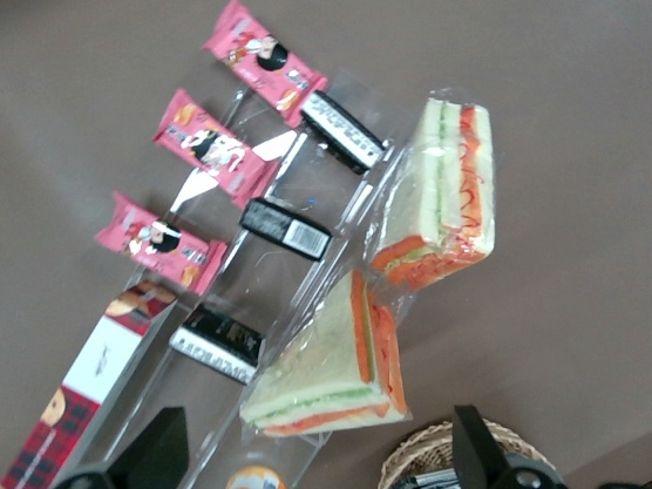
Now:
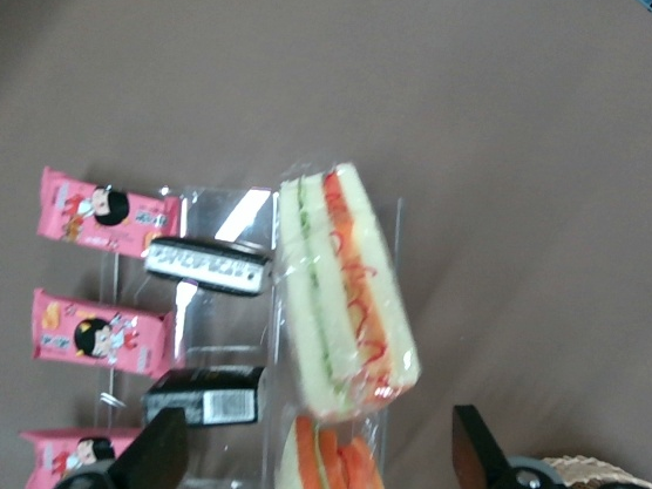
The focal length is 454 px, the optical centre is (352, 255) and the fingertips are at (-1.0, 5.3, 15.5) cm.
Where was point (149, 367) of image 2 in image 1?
[237, 192]
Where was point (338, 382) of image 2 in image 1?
[442, 228]
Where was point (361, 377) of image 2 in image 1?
[457, 233]
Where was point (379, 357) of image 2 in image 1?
[473, 226]
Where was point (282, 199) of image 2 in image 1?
[428, 108]
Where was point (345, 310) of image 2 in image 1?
[458, 192]
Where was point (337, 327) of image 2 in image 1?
[452, 198]
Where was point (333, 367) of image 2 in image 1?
[442, 218]
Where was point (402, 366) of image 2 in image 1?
[485, 240]
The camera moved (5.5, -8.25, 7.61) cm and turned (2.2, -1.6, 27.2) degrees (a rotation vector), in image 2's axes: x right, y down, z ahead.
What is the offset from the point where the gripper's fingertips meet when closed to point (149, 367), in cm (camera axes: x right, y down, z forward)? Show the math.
Same point in image 1: (237, 192)
Lens distortion: small
Corrected for the turn = (237, 192) rotated by (-2.2, 1.6, -27.2) degrees = (238, 265)
Shift in y = 265 - 367 = -102 px
Pixels from centre = 265 - 255 = 10 px
Depth = (focal length · move down - pixels from centre · move ahead) / shift = (454 · (-8.25) - 10 · 7.61) / (-102) = (-3745.5 - 76.1) / (-102) = -3821.6 / (-102) = 37.5 cm
Right of the camera ≈ -16.9 cm
Down from the camera ≈ 9.4 cm
Offset = (right, down, depth) - fingertips = (-16.9, 9.4, 37.5) - (-1.0, 5.3, 15.5) = (-15.9, 4.1, 22.0) cm
If I closed now, would that point be between the fingertips? no
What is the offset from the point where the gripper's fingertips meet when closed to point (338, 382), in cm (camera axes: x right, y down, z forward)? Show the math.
Same point in image 1: (442, 228)
Lens distortion: small
Corrected for the turn = (442, 228) rotated by (-2.2, 1.6, -27.2) degrees = (436, 204)
Shift in y = 204 - 382 = -178 px
Pixels from centre = 204 - 255 = -51 px
Depth = (focal length · move down - pixels from centre · move ahead) / shift = (454 · (-8.25) - (-51) · 7.61) / (-178) = (-3745.5 - (-388.11)) / (-178) = -3357.39 / (-178) = 18.9 cm
Right of the camera = (x - centre x) · depth / focal length = (338 - 352) · 18.9 / 454 = -0.6 cm
Down from the camera = (y - centre y) · depth / focal length = (382 - 255) · 18.9 / 454 = 5.3 cm
Offset = (right, down, depth) - fingertips = (-0.6, 5.3, 18.9) - (-1.0, 5.3, 15.5) = (0.4, 0.0, 3.4) cm
If I closed now, would that point be between the fingertips? no
